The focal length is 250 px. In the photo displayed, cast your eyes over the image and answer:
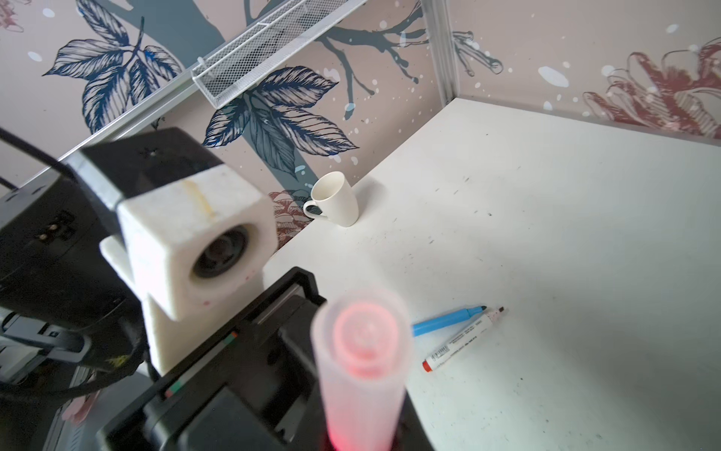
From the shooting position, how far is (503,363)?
12.44 inches

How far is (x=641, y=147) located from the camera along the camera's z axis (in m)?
0.40

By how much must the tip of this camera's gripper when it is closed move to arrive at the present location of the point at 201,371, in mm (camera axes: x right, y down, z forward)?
(-65, 6, 9)

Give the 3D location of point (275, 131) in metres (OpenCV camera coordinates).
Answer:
(-0.193, -0.196, 0.585)

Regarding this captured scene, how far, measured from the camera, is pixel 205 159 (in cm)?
7.4

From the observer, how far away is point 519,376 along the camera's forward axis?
11.93 inches

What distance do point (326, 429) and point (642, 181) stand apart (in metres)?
0.54

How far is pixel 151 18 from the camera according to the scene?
1.359ft

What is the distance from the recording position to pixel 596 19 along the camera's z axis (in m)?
0.42

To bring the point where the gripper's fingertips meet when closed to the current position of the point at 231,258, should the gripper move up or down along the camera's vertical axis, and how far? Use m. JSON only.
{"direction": "up", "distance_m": 0.040}

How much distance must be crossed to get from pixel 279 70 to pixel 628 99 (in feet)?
2.15

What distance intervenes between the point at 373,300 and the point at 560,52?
25.78 inches

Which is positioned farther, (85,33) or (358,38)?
(358,38)

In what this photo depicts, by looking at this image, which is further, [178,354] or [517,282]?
[517,282]

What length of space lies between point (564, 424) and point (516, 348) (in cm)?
7.5

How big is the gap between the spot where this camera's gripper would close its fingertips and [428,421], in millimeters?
296

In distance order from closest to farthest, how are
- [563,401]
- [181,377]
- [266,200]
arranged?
[266,200]
[181,377]
[563,401]

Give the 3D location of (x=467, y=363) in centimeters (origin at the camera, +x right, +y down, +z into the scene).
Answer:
(14.3, 17.2, 33.2)

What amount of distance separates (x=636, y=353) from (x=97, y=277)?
464 millimetres

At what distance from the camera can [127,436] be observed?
91 mm

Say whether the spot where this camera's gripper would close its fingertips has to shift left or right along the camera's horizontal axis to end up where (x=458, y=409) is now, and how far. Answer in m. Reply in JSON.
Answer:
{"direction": "right", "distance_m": 0.121}

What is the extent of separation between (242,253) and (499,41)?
709 millimetres

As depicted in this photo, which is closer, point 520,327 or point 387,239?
point 520,327

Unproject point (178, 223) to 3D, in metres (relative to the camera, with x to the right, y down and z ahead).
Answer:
(-0.044, 0.000, 0.062)

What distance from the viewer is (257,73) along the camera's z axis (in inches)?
17.27

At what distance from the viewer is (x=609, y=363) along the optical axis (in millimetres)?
277

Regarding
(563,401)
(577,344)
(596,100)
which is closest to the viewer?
(563,401)
